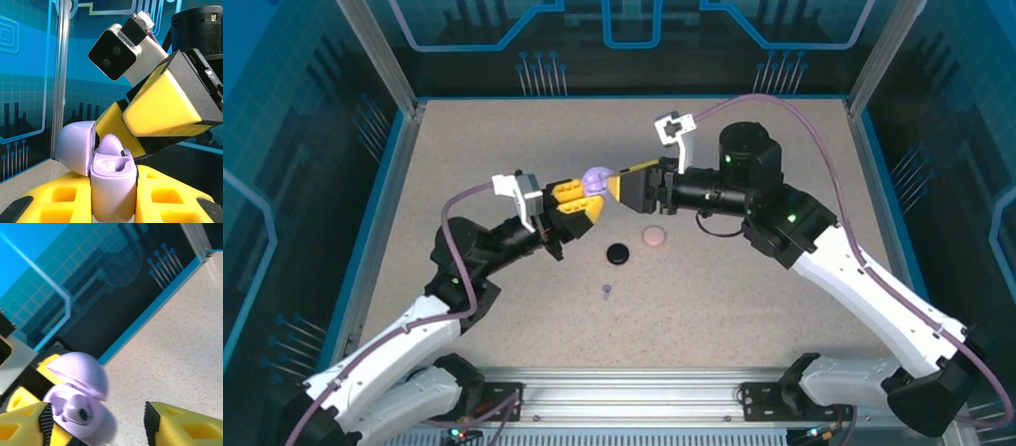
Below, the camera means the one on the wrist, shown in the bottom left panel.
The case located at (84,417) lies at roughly 3.7 inches from the camera.
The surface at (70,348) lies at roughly 8.2 inches from the camera.
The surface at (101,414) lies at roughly 3.8 inches from the camera.
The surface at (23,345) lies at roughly 7.6 inches from the camera.
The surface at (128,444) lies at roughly 19.3 inches from the camera.
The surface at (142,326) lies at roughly 29.4 inches from the camera.
